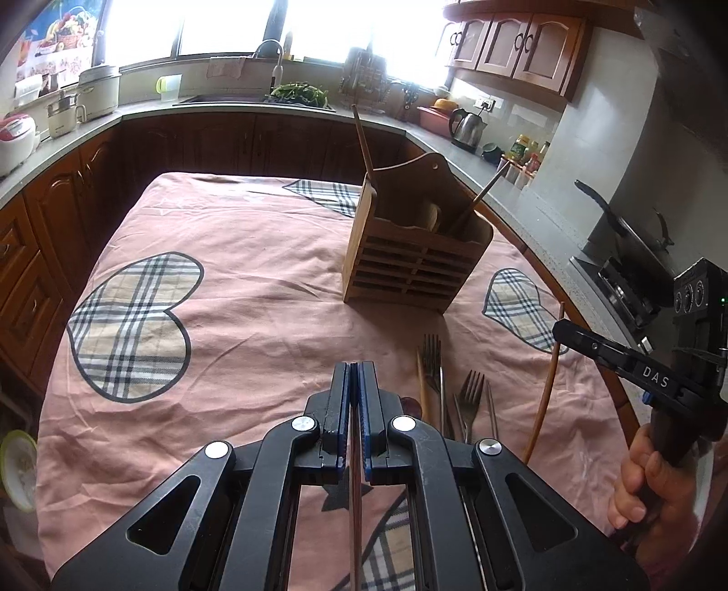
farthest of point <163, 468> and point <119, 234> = point <119, 234>
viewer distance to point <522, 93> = 0.929 m
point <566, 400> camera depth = 0.285 m
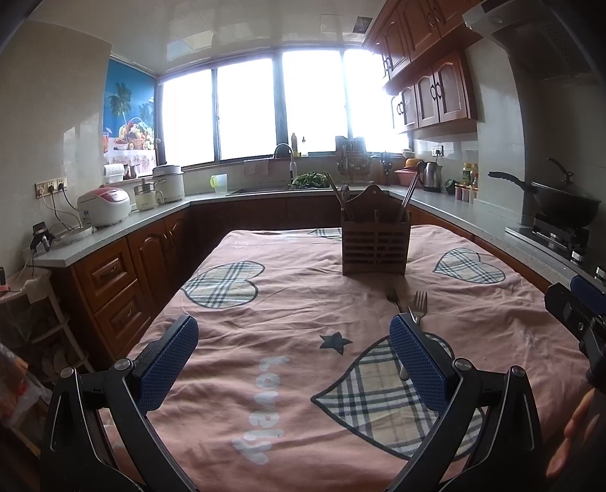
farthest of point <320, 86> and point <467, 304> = point <320, 86>
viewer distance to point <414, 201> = 1.069 m
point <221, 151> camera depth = 2.155 m
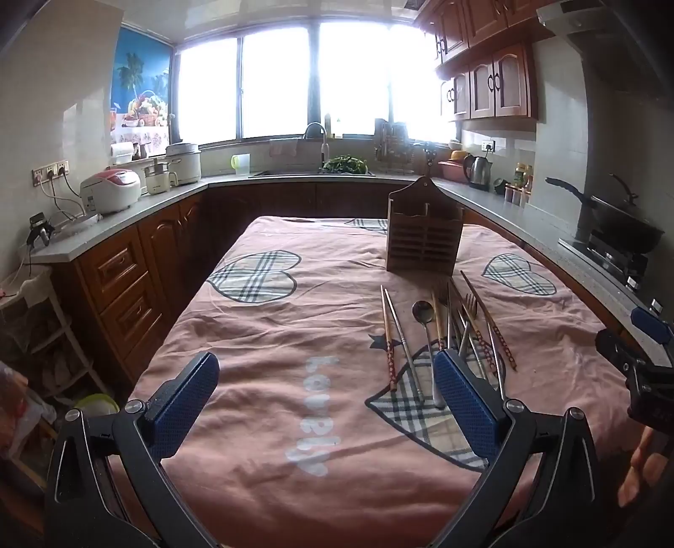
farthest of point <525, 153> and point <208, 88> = point <208, 88>
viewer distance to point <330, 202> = 1.529 m
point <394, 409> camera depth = 0.230 m
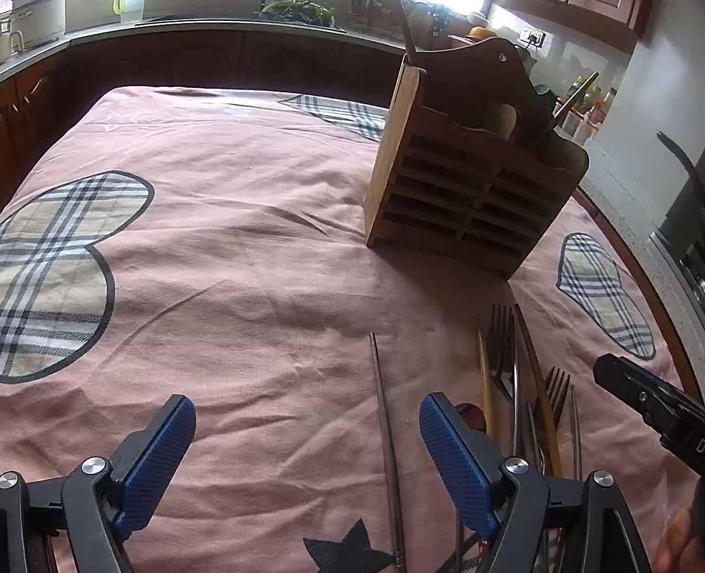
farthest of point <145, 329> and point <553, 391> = point <553, 391>
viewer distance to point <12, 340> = 0.119 m
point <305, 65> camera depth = 1.042 m
